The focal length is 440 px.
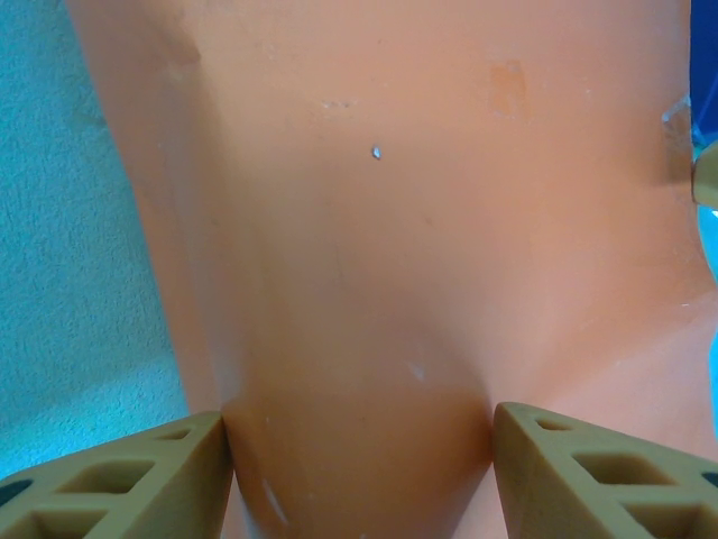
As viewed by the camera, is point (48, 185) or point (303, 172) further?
point (48, 185)

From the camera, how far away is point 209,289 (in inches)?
2.97

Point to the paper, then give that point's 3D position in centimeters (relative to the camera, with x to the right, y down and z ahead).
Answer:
[381, 225], at (0.5, -0.7, 7.5)

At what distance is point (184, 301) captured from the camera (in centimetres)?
11.5

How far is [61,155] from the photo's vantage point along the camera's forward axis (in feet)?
0.344

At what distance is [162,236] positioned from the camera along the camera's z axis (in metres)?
0.113

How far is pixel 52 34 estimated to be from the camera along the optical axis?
4.07 inches

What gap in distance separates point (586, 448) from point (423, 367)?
0.096ft

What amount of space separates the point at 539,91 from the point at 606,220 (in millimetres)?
40

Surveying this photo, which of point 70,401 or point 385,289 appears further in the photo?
point 70,401

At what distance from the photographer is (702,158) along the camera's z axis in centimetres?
13.4

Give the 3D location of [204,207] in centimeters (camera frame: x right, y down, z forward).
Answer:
(-2.4, -1.0, 7.0)

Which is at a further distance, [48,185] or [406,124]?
[48,185]

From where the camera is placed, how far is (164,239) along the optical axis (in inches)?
4.47

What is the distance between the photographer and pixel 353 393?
7.3 centimetres

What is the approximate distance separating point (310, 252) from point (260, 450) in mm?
35

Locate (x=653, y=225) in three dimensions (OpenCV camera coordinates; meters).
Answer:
(0.087, -0.012, 0.126)
